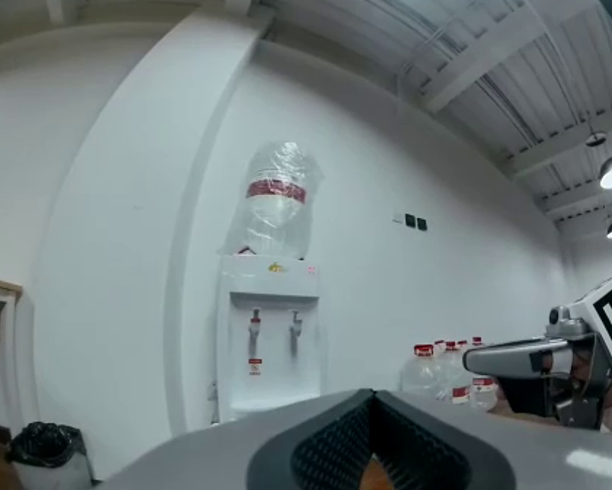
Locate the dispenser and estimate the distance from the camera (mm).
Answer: column 269, row 351, 570 millimetres
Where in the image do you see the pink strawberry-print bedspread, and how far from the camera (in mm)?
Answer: I can't spot any pink strawberry-print bedspread.
